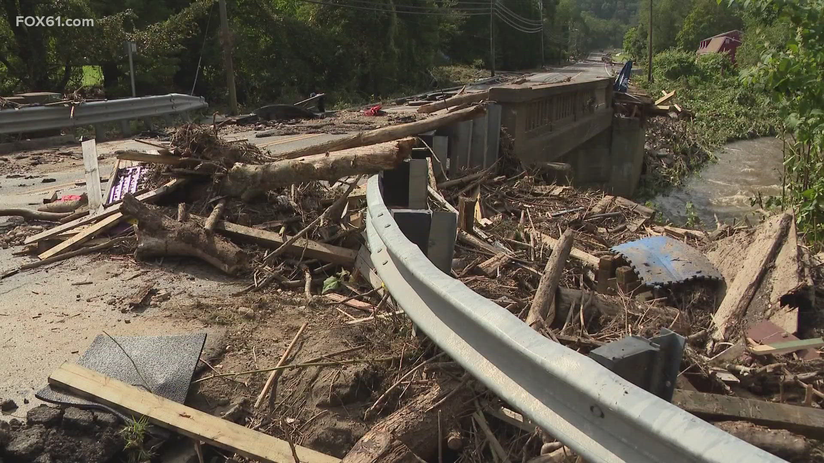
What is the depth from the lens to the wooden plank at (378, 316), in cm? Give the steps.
Edges: (345, 323), (404, 312)
True size across the view ≈ 35.8 cm
Size in the image = √((404 - 345)² + (323 - 312)²) = 60 px
Focal length ≈ 630 px
Distance from the camera = focal length · true size / size in the image = 630 · 35.8 / 60 = 375.9 cm
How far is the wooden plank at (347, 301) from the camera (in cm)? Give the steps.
Edges: (324, 295), (374, 308)
True size across the view ≈ 34.0 cm
Size in the image = √((374 - 324)² + (308 - 295)²) = 52 px
Distance from the camera = focal length · true size / size in the image = 630 · 34.0 / 52 = 411.9 cm
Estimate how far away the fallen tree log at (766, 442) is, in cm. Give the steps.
Edges: (713, 422), (812, 456)
True size across the view ≈ 36.8 cm
Size in the image = √((812 - 713)² + (456 - 422)²) = 105 px
Distance from the camera = focal length · true size / size in the image = 630 · 36.8 / 105 = 220.8 cm
